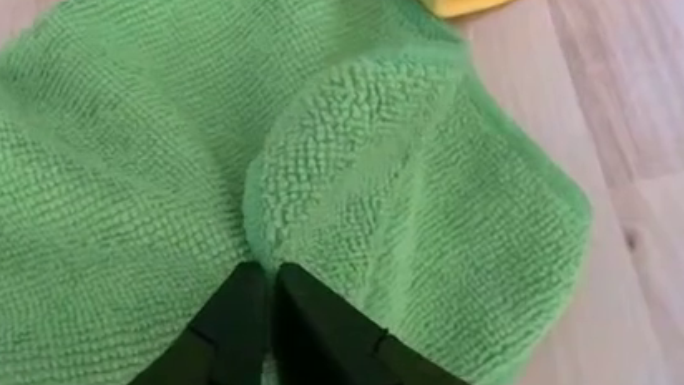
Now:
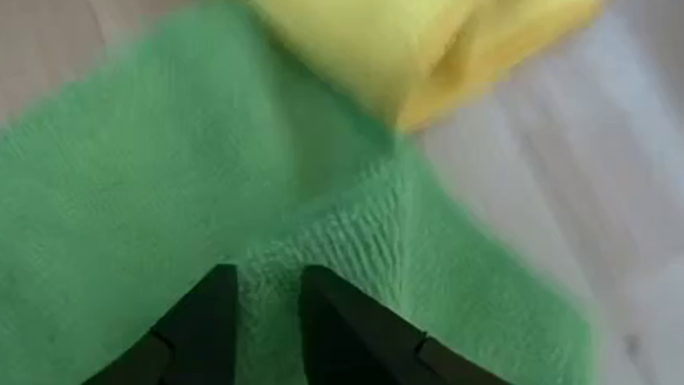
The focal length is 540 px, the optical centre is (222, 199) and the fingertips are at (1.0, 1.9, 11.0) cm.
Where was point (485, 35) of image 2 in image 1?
out of view
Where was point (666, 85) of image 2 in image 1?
out of view
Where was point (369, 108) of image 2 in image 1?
out of view
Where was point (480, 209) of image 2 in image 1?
[511, 102]
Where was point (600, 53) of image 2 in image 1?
out of view
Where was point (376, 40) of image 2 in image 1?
out of view
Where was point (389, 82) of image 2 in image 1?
out of view
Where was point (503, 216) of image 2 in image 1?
[532, 110]
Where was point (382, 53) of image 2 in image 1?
out of view
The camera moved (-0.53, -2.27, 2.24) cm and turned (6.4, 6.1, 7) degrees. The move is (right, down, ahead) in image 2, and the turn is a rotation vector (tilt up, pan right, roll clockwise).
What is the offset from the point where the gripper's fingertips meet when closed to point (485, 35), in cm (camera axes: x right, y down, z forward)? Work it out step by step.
In image 1: out of view, so can't triangulate
Depth ≈ 14.3 cm
Right of the camera = (x - centre x) × depth / focal length = (485 - 222) × 14.3 / 540 = 7.0 cm
Down from the camera = (y - centre y) × depth / focal length = (35 - 199) × 14.3 / 540 = -4.3 cm
Offset = (right, down, depth) - fingertips = (7.0, -4.3, 14.3) - (1.0, 1.9, 11.0) = (6.0, -6.2, 3.3) cm
Would closing now pinch that exact spot? no
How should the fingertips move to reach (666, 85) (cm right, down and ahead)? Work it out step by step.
In image 1: out of view, so can't triangulate
Depth ≈ 15.9 cm
Right of the camera ≈ 13.3 cm
Down from the camera ≈ -3.4 cm
Offset = (right, down, depth) - fingertips = (13.3, -3.4, 15.9) - (1.0, 1.9, 11.0) = (12.3, -5.3, 4.9) cm
Would closing now pinch that exact spot? no
